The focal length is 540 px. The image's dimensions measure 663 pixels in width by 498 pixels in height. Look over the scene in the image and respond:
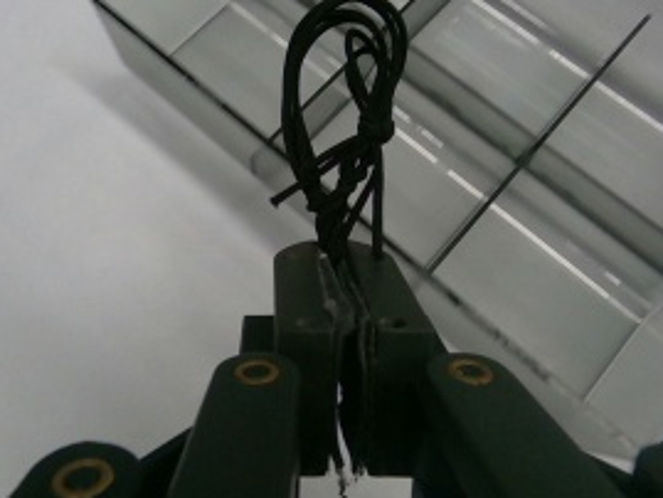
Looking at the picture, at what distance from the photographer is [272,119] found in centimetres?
18.4

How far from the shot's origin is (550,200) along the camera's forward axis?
0.18 m

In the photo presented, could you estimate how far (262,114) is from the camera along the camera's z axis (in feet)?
0.60

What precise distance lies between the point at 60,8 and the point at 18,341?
124 mm

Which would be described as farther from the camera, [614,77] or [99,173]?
[614,77]

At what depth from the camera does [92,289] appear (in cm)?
16.5

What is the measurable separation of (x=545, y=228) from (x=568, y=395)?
5.2 cm

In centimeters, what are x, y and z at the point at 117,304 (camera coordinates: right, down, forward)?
(-6.8, 1.8, 16.4)

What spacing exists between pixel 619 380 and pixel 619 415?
1.0 cm

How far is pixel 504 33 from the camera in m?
0.20

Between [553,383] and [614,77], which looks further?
[614,77]

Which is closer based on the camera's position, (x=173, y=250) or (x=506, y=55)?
(x=173, y=250)

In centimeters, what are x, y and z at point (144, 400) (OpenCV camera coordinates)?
(-5.7, 4.6, 15.7)

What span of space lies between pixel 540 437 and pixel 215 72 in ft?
0.54

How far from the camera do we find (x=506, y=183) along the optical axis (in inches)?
7.06

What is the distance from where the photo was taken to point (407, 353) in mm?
78

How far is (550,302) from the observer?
0.564ft
